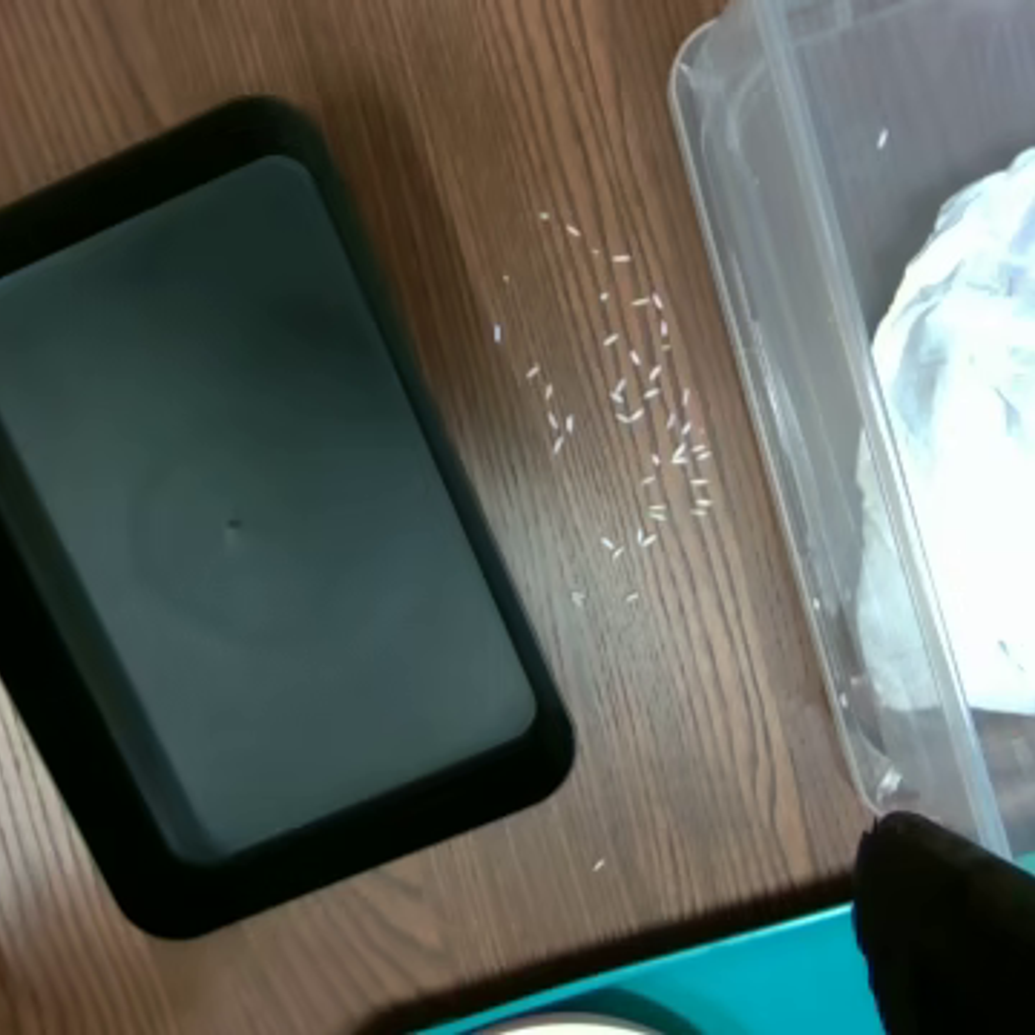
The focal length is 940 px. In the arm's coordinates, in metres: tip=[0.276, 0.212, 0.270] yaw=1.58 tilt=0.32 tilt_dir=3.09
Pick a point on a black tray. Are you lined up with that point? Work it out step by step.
Black tray: pixel (130, 369)
Going straight down, the gripper lands at: (403, 511)
Error right in the image ≈ -0.105 m
Error up in the image ≈ 0.055 m
Image right, in the arm's axes = (cos(yaw), sin(yaw)) = (cos(1.58), sin(1.58)) = (-0.009, 1.000)
Image up, in the arm's axes = (-sin(yaw), cos(yaw)) = (-1.000, -0.009)
Move = error right × image right + error up × image up = -0.105 × (-0.009, 1.000) + 0.055 × (-1.000, -0.009) = (-0.054, -0.105) m
New position = tip + move = (0.276, 0.212) + (-0.054, -0.105) = (0.222, 0.107) m
Distance to move = √((-0.054)² + (-0.105)²) = 0.118 m
Lined up (within 0.02 m)? 0.118 ≥ 0.02, so no
